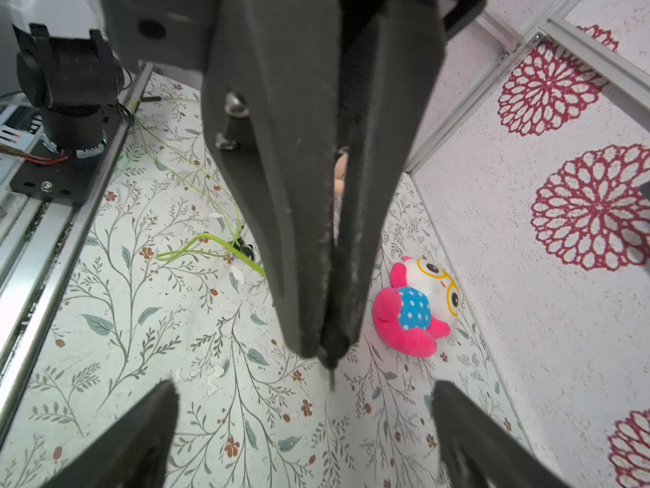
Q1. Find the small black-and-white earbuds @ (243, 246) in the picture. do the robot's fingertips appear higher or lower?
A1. lower

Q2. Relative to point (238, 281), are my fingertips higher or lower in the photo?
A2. lower

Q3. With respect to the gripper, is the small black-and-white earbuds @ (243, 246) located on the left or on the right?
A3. left

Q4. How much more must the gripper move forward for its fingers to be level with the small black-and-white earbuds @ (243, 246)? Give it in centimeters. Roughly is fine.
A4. 31

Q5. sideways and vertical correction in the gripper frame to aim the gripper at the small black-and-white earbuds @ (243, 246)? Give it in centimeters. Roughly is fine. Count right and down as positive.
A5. -10, 11

